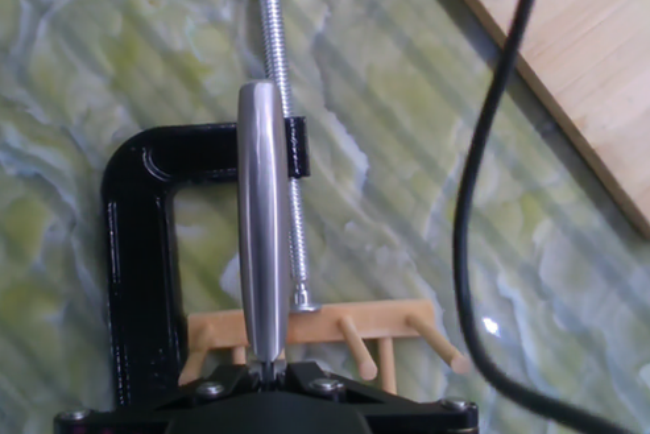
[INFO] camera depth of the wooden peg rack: 14.8 inches
